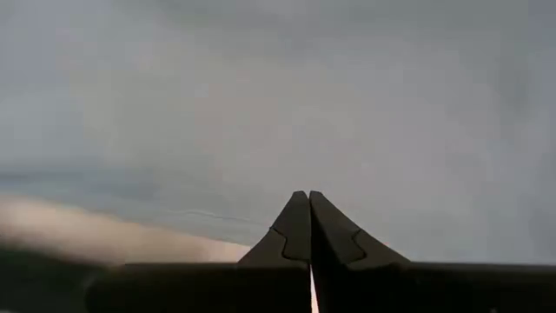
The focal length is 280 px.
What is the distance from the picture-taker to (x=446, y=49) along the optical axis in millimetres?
322

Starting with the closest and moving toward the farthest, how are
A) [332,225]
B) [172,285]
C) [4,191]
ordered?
[172,285] → [332,225] → [4,191]

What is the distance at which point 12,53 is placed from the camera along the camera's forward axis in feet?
0.955

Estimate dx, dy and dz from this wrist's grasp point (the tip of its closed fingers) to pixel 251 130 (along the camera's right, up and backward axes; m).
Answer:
(-0.043, 0.047, -0.199)

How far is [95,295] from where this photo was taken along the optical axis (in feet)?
0.118

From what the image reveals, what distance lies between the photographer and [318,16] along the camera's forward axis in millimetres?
311

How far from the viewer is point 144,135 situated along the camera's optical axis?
0.299 meters

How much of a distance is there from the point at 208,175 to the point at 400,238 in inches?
8.96

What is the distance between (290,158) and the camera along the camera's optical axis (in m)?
0.311

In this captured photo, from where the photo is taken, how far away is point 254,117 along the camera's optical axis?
308 millimetres

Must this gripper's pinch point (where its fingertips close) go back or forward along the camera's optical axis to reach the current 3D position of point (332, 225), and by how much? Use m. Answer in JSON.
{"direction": "back", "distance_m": 0.033}

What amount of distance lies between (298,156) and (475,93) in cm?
22.0

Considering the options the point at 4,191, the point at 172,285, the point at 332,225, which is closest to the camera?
the point at 172,285

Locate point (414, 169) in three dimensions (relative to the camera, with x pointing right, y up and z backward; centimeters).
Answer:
(15.3, -1.3, -32.2)

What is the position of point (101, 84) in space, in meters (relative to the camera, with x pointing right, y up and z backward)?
(-0.192, 0.077, -0.297)

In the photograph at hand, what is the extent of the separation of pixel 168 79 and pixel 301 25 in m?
0.155

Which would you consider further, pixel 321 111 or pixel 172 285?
pixel 321 111

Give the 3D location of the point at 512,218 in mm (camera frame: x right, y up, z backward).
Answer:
(271, -72, -327)

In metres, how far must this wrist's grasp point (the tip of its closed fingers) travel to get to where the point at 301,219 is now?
0.030

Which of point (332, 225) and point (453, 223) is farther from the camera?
point (453, 223)

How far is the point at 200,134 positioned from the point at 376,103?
19.9 cm

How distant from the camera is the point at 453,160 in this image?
1.064ft

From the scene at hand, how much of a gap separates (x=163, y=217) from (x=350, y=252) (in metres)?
0.278

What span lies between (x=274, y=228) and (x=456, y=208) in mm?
326

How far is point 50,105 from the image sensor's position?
29.5cm

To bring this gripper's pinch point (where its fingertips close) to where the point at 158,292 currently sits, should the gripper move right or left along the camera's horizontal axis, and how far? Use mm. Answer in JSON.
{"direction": "left", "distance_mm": 26}
